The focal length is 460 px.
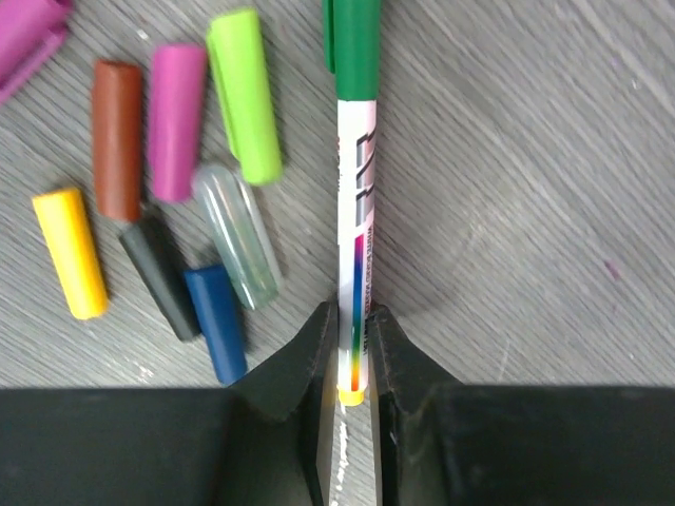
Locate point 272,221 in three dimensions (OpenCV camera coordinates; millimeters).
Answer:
(-19, -9, 139)

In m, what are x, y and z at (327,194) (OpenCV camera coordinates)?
(-0.003, -0.017, 0.134)

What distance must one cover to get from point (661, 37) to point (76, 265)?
172 millimetres

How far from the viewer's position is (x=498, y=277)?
0.459 ft

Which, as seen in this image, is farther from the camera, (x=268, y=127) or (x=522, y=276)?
(x=522, y=276)

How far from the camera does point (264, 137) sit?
4.68 inches

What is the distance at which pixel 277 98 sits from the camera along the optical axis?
4.89 inches

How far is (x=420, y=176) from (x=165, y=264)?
0.262 feet

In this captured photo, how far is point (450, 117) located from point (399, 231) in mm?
36

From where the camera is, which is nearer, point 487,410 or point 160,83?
point 487,410

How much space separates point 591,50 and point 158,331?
156 mm

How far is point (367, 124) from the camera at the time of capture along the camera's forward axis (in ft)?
0.374

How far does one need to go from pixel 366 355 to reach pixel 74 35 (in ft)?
0.399

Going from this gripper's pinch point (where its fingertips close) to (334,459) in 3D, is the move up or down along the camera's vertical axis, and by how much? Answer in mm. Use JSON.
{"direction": "down", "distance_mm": 62}

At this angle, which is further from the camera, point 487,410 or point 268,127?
point 268,127

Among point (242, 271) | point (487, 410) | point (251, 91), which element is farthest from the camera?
point (242, 271)

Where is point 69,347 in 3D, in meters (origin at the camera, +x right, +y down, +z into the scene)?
(-0.096, 0.034, 0.168)

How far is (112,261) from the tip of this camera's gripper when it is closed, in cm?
7.9

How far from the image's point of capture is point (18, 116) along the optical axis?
133 mm

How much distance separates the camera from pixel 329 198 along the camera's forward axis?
13.5 centimetres

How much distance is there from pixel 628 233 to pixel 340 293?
0.087 meters

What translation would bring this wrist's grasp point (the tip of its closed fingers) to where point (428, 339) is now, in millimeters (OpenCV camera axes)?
(26, 9, 3)

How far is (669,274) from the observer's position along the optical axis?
0.134 metres

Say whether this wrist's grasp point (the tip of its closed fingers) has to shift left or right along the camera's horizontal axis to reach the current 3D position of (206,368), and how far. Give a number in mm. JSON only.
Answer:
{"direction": "left", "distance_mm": 52}

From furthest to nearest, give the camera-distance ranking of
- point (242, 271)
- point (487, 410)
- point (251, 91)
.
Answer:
point (242, 271), point (251, 91), point (487, 410)

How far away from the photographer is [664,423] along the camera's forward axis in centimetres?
3.2

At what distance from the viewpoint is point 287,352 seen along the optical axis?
3.94 inches
